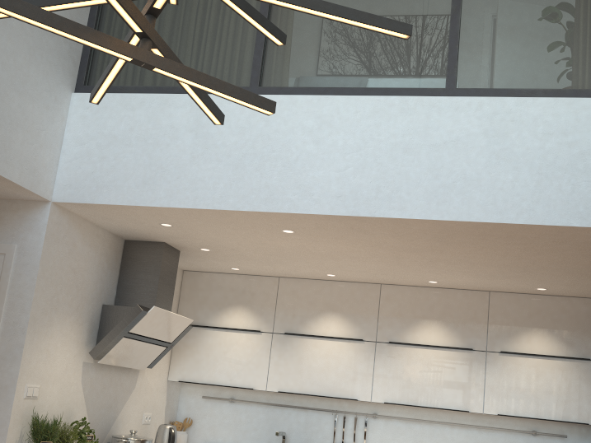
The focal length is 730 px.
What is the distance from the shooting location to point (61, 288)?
14.9 ft

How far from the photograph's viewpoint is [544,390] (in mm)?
5413

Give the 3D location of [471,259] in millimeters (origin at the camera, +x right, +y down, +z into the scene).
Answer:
(1130, 247, 4671)

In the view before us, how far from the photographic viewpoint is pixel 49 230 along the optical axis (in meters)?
4.39

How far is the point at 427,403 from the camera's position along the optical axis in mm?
5583

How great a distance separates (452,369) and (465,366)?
10 cm

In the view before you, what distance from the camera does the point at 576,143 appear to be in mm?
3759

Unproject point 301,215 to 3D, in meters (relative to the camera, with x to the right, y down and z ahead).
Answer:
(0.03, -0.03, 4.05)

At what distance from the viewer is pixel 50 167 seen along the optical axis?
14.4 ft

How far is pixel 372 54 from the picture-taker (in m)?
4.21

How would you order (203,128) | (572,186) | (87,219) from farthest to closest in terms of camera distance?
1. (87,219)
2. (203,128)
3. (572,186)

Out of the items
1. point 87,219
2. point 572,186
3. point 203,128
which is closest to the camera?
point 572,186

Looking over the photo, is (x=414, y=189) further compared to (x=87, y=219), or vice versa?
(x=87, y=219)

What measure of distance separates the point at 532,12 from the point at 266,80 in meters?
1.54

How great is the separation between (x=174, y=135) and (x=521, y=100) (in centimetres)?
197

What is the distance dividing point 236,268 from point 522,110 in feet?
9.33

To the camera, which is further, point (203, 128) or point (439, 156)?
point (203, 128)

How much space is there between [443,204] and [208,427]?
341 cm

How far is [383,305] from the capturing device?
19.2 feet

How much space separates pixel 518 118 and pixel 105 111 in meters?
2.41

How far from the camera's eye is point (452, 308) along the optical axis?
573cm

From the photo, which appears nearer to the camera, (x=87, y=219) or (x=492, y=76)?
(x=492, y=76)

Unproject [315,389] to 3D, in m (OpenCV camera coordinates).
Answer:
(0.16, 1.35, 5.81)
